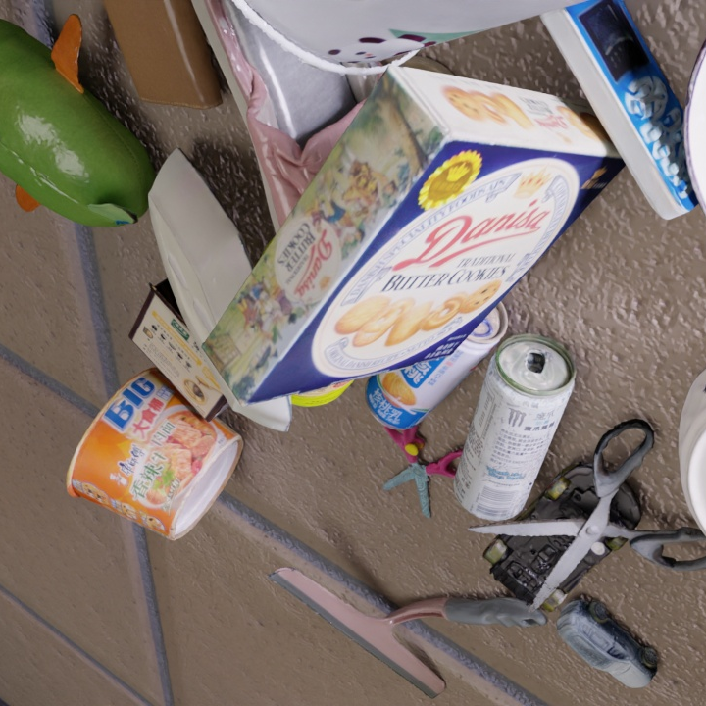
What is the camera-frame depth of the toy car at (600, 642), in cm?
73.9
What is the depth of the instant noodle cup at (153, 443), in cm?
89.0
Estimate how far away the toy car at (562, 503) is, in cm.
68.2
